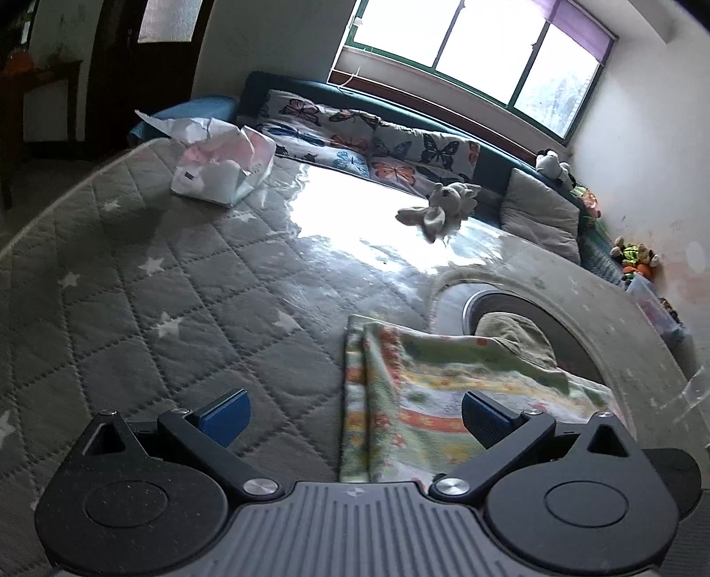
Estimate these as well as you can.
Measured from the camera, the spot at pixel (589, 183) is 2.02 m away.
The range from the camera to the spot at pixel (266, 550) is 0.04 m.
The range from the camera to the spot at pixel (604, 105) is 1.78 m.
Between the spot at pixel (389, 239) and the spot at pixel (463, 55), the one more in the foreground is the spot at pixel (389, 239).
